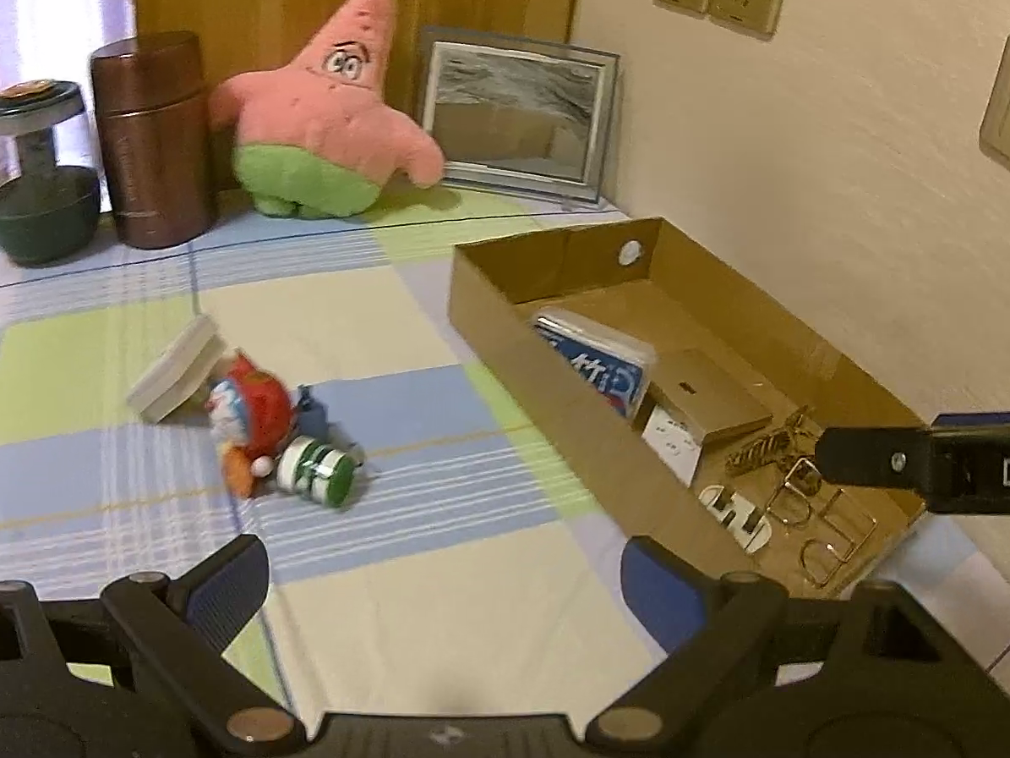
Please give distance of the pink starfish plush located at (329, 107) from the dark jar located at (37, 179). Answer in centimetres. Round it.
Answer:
approx. 28 cm
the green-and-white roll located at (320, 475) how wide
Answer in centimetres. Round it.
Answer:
approx. 4 cm
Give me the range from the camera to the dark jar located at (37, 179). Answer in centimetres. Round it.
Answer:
approx. 47 cm
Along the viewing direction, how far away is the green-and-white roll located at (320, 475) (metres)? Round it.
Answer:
approx. 0.33 m
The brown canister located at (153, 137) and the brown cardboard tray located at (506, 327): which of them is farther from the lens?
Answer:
the brown canister
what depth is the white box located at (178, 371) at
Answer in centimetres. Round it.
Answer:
approx. 35 cm
